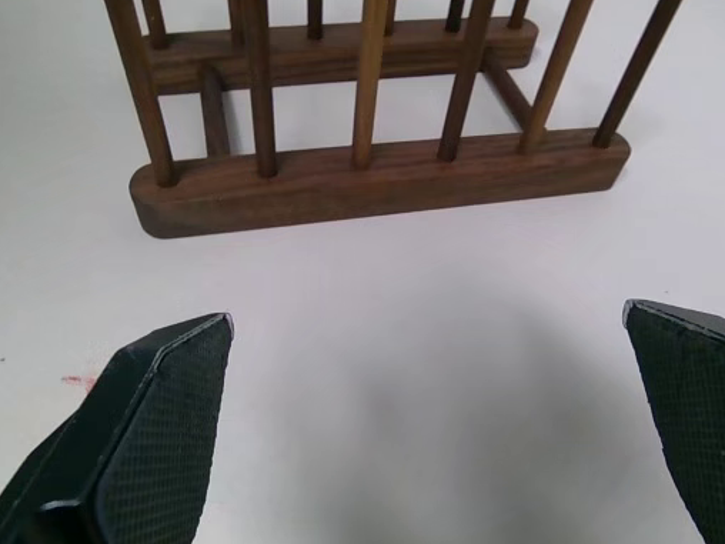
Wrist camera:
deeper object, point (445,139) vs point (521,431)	point (445,139)
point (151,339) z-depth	82 mm
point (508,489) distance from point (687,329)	90 mm
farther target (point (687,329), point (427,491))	point (427,491)
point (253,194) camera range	211 mm
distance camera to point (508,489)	155 mm
